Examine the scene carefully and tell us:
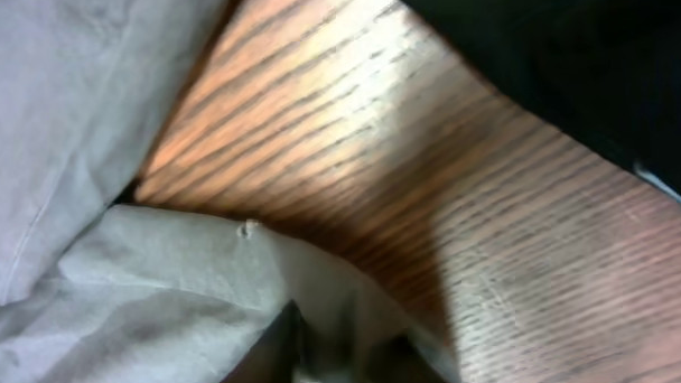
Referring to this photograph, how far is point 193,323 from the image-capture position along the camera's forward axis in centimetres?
15.2

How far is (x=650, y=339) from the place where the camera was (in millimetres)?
117

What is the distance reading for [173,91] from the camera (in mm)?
130

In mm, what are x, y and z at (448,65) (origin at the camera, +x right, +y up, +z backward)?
(32, 38, -108)

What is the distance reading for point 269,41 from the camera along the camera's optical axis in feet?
0.389

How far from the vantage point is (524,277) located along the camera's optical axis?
0.396ft

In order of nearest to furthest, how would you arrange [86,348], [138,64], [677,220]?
1. [677,220]
2. [138,64]
3. [86,348]

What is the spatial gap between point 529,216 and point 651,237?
0.034 meters

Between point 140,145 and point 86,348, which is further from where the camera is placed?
point 86,348

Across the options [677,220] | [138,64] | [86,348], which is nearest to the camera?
[677,220]

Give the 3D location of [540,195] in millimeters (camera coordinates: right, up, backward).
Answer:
(61, -1, -112)

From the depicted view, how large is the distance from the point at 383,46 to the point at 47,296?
19.3cm

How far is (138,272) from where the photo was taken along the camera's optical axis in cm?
15.0

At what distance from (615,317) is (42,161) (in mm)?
227

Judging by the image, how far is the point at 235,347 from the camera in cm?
15.1

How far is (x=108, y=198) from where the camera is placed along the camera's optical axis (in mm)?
148

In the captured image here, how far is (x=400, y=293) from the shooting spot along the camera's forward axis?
0.133 meters

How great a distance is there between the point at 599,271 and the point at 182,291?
0.152m

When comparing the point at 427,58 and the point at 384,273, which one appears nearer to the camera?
the point at 427,58

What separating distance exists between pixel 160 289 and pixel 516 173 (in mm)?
144

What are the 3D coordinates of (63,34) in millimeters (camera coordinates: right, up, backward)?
(-105, 59, -133)

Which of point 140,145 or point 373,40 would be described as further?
point 140,145

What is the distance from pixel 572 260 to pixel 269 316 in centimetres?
10.8
